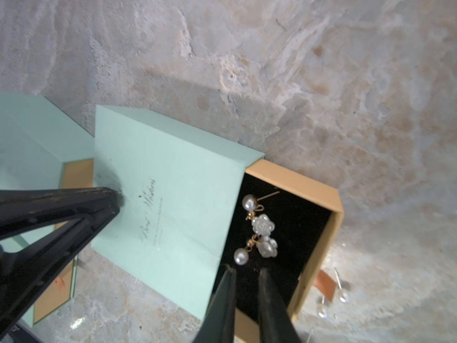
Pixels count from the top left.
Projected onto the approach axis, the distance from the fingertips to the box at (39, 149) comes to 5.9 centimeters.
Compared with the fingertips, the box at (39, 149) sits off to the side by 14.3 centimeters left.
